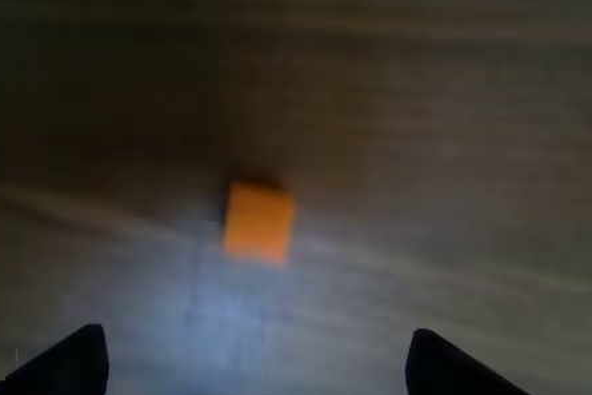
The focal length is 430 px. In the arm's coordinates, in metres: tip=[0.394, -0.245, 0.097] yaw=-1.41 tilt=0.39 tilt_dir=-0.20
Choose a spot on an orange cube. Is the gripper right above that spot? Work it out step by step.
Orange cube: pixel (260, 222)
Going straight down, the gripper lands at: (234, 249)
Error right in the picture ≈ 0.010 m
Error up in the picture ≈ 0.017 m
Picture right, in the arm's axes = (cos(yaw), sin(yaw)) = (cos(-1.41), sin(-1.41)) = (0.160, -0.987)
Picture up, in the arm's axes = (-sin(yaw), cos(yaw)) = (0.987, 0.160)
Move = error right × picture right + error up × picture up = 0.010 × (0.160, -0.987) + 0.017 × (0.987, 0.160) = (0.018, -0.007) m
Goal = tip + move = (0.394, -0.245) + (0.018, -0.007) = (0.412, -0.252) m
Length of the move = √(0.018² + (-0.007)²) = 0.019 m
Lined up (within 0.02 m)? 0.019 < 0.02, so yes
